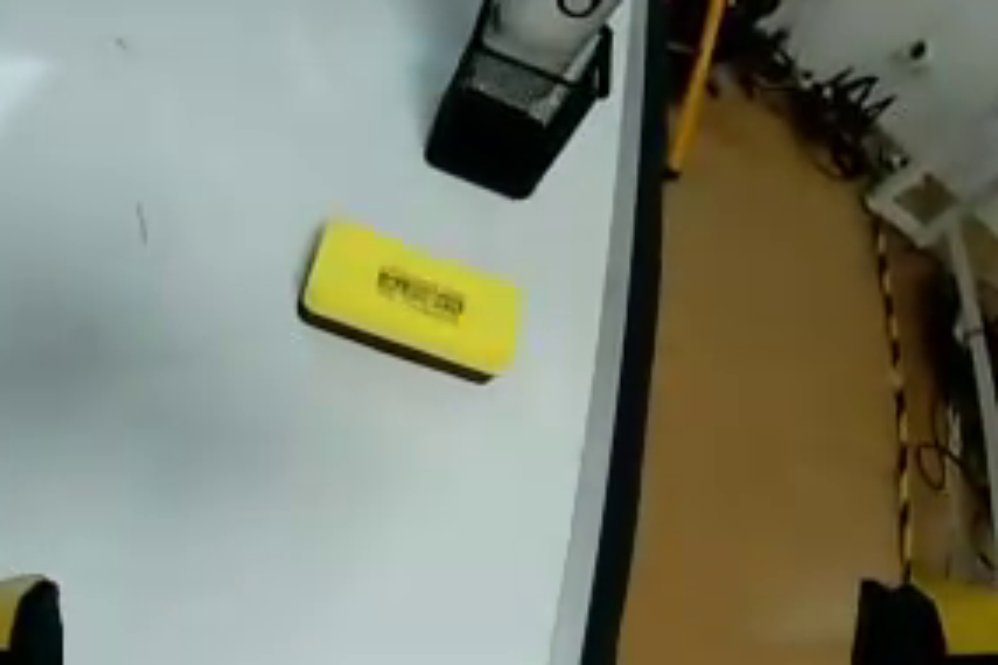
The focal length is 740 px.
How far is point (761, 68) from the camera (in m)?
2.461
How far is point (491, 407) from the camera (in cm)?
37.9
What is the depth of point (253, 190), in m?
0.380
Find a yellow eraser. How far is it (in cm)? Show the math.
Pixel: (376, 292)
Edges: (313, 266), (513, 341)
Apparent size = √((513 - 313)² + (341 - 266)²) = 214 px
Real size ≈ 10.6 cm
Depth = focal length × real size / apparent size = 740 × 10.6 / 214 = 36.7 cm
